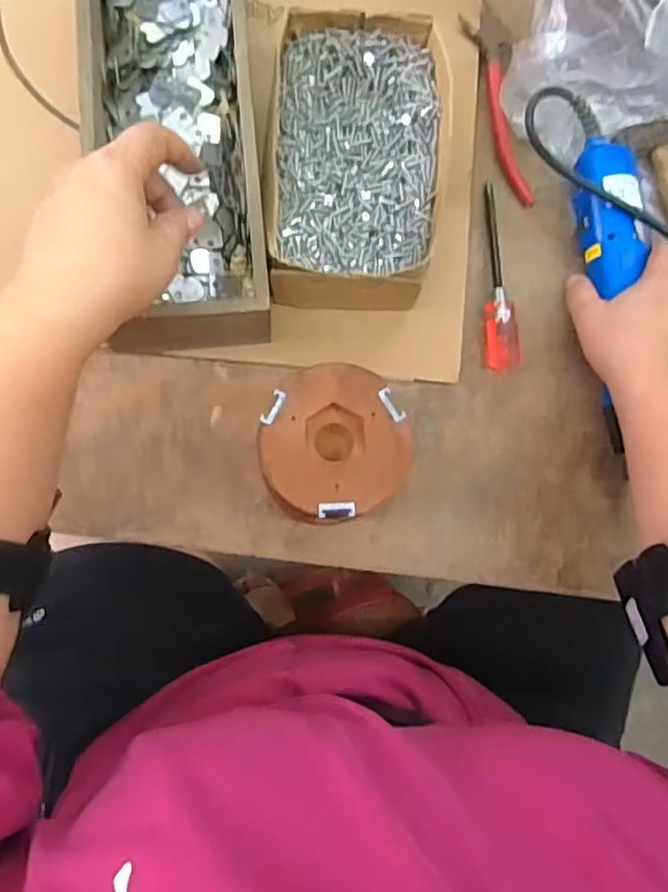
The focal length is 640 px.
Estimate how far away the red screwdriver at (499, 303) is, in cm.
44.1
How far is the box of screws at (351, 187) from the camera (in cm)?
41.7
